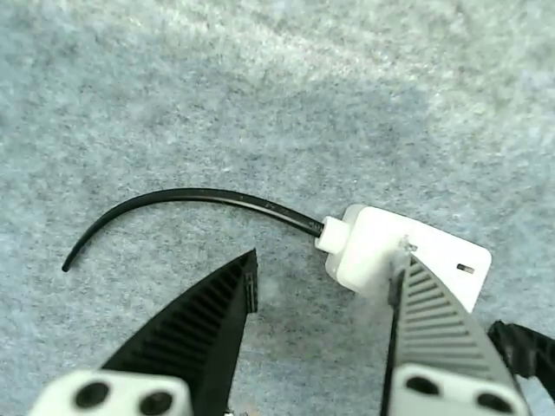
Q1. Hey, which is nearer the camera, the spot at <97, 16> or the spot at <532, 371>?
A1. the spot at <97, 16>

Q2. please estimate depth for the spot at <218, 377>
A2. around 9.2 centimeters

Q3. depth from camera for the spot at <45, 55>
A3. around 11.7 centimeters

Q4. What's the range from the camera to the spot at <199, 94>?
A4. around 12.1 centimeters

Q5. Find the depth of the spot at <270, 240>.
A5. around 15.4 centimeters

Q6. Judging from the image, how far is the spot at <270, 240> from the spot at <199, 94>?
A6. around 6.2 centimeters

